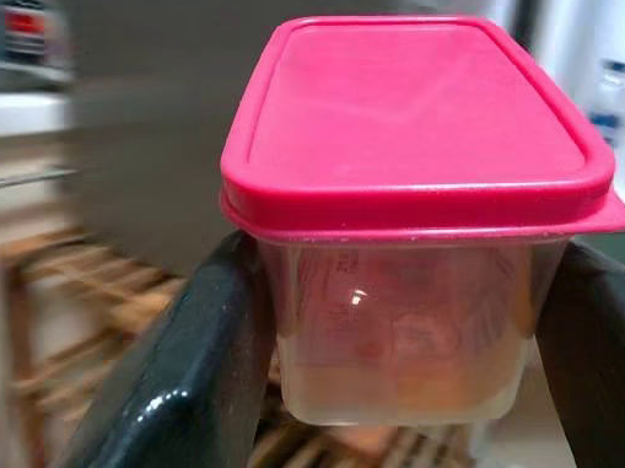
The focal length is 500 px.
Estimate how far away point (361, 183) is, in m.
0.071
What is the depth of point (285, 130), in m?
0.088
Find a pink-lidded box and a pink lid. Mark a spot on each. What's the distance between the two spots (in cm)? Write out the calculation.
Pink-lidded box: at (411, 172), depth ≈ 7.4 cm
Pink lid: at (384, 128), depth ≈ 8.9 cm
Gap in the image plane ≈ 0.9 cm
Depth gap = 8.9 − 7.4 = 1.5 cm
Straight-line distance = √(gap in the image plane² + depth gap²) = √(0.9² + 1.5²) = 1.7 cm
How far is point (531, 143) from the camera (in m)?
0.080
